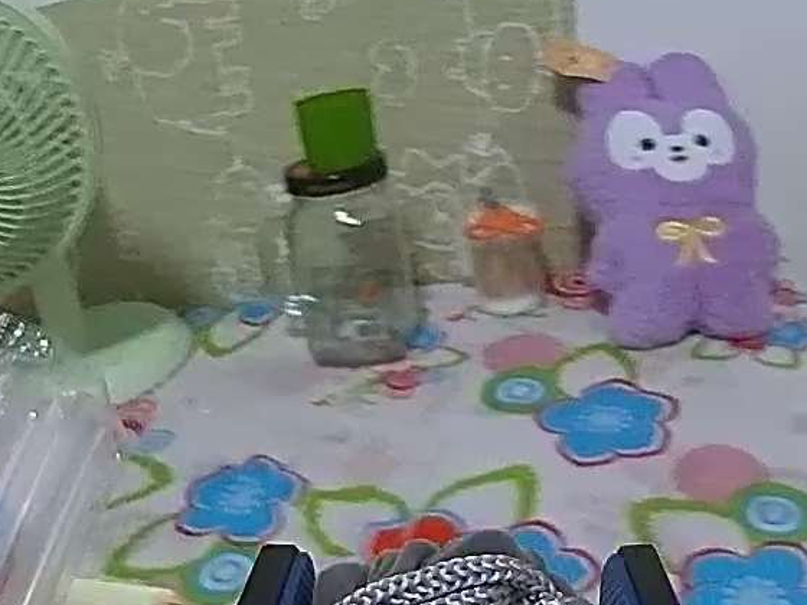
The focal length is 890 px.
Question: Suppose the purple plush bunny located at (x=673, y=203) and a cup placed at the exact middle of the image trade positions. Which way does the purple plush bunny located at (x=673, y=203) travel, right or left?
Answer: left

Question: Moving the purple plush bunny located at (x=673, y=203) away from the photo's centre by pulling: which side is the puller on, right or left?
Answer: right

